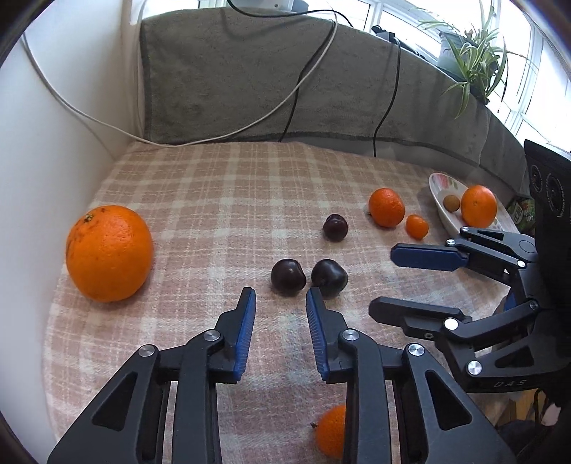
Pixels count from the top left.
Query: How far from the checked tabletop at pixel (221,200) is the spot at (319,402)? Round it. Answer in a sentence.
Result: The distance separating the spot at (319,402) and the checked tabletop at pixel (221,200) is roughly 0.19 m.
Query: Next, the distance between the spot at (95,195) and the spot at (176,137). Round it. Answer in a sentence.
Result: Measured in 3D, the distance from the spot at (95,195) to the spot at (176,137) is 0.15 m.
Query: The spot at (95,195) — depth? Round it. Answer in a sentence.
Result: The camera sees the spot at (95,195) at a depth of 0.18 m.
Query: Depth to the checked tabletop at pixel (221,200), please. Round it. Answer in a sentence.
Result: Looking through the camera, the checked tabletop at pixel (221,200) is about 0.20 m away.
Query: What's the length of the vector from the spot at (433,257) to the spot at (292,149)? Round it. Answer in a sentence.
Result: Measured point to point, the spot at (433,257) and the spot at (292,149) are 0.22 m apart.
